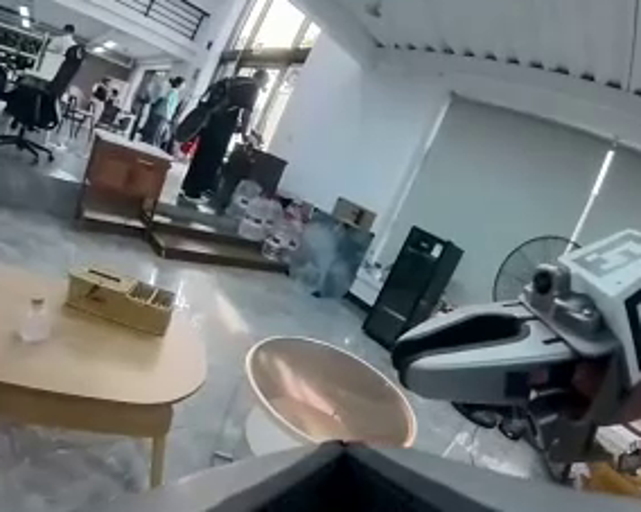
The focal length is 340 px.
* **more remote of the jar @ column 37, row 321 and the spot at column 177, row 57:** the spot at column 177, row 57
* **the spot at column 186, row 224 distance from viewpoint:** 3.29 meters
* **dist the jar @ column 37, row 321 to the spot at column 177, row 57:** 8.50 meters
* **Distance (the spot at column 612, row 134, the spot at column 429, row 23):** 2.04 meters
